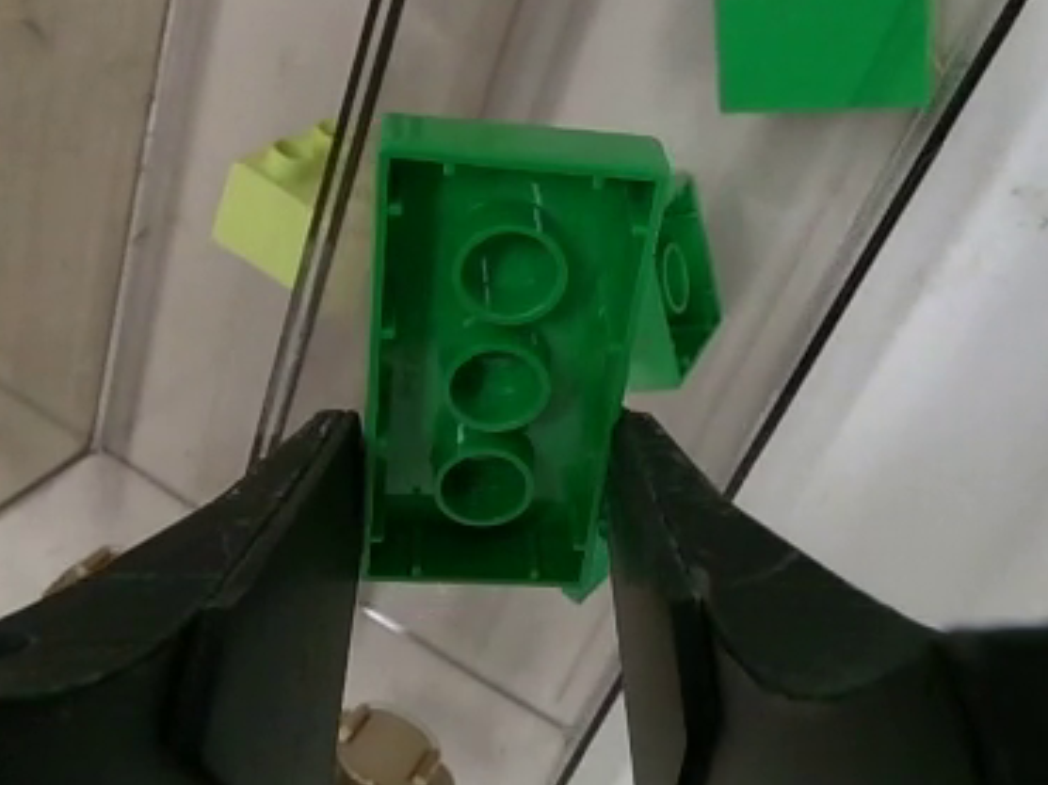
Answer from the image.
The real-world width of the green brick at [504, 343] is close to 3 cm.
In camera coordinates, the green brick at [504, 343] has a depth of 12 cm.
